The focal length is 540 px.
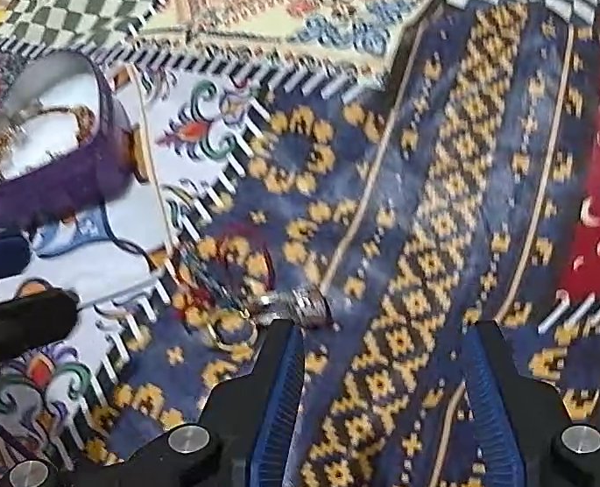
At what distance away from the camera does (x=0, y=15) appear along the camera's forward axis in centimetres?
52.5

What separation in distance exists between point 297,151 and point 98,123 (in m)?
0.094

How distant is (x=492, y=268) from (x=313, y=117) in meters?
0.104

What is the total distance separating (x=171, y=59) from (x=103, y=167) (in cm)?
7.8

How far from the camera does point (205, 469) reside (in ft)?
0.246

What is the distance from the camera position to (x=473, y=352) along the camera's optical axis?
10.7cm

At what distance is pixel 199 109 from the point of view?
0.271 meters

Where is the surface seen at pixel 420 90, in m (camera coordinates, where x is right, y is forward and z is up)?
(0.053, 0.230, 0.068)

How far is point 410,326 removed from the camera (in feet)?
0.641

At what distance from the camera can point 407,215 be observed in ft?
0.720

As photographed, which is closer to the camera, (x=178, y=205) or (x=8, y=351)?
(x=8, y=351)

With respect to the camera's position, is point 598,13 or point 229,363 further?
point 598,13

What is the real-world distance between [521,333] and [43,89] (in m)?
0.269

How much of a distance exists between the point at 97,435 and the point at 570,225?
0.198 m

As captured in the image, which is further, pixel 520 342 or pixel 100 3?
pixel 100 3

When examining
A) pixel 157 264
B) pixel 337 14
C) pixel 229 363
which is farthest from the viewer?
pixel 337 14

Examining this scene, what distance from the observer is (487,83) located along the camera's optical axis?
218 mm

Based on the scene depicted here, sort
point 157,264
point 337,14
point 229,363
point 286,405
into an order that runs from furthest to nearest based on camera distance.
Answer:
point 337,14, point 157,264, point 229,363, point 286,405

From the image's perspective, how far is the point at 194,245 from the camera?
8.97 inches

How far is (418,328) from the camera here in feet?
0.639

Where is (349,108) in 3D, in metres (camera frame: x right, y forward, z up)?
(0.021, 0.235, 0.060)

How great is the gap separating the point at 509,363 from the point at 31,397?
190mm

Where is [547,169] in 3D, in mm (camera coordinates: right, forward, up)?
(101, 203, 30)
